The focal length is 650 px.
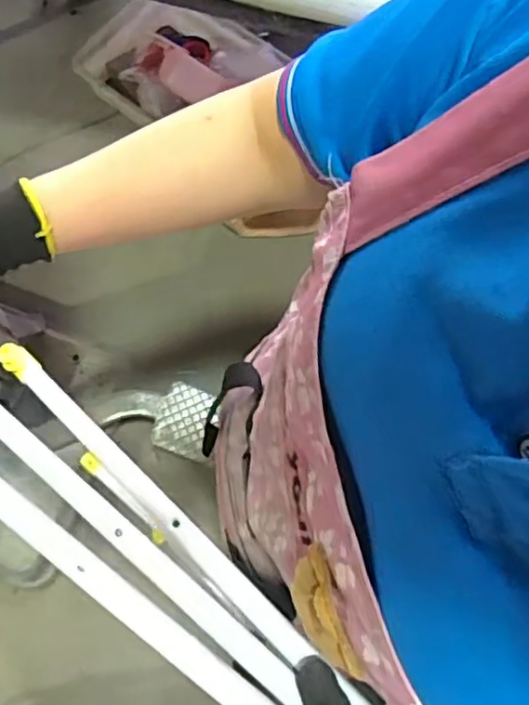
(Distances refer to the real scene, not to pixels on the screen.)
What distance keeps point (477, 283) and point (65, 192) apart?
256 mm

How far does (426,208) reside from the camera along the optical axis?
23.4 cm

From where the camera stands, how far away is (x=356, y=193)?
0.842ft

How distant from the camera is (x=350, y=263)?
0.827 feet

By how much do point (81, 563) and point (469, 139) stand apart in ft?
0.97

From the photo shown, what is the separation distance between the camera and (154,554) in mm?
430

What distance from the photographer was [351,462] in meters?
0.25

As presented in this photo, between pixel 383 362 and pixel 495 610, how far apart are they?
0.08 m

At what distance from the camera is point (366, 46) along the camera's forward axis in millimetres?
305

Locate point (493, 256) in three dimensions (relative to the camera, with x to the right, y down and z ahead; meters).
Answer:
(0.073, -0.033, 0.213)

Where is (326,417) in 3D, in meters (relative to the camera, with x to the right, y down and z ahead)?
(0.022, 0.022, 0.257)

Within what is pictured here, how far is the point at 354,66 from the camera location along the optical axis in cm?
31.0

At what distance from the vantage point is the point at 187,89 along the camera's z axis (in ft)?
5.22

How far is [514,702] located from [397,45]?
24.9 cm

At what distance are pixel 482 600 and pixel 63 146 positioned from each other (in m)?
1.65

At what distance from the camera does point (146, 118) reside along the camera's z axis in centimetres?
161.0

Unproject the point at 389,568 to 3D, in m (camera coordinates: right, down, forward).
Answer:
(0.041, 0.071, 0.244)
